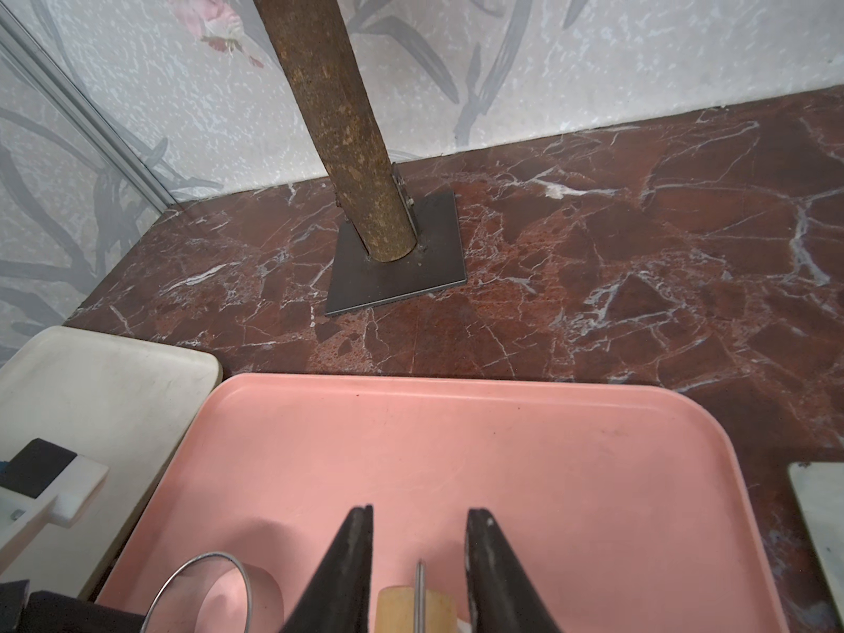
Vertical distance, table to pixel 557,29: 9 cm
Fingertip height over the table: 14 cm
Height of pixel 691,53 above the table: 3 cm
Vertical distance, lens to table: 24 cm
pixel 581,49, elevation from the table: 6 cm
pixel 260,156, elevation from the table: 3 cm
